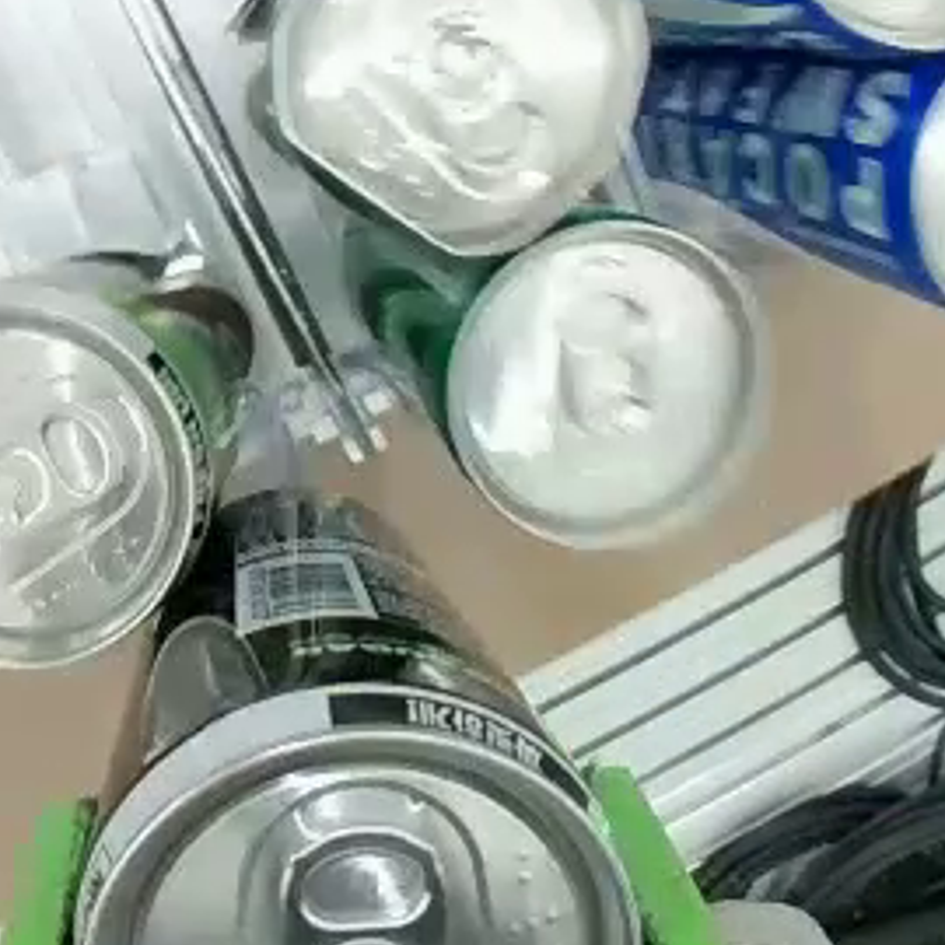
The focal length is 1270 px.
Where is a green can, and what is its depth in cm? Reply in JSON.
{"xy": [593, 372], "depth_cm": 18.9}
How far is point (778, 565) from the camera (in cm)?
53.4
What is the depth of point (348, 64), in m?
0.17
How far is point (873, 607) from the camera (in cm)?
54.0
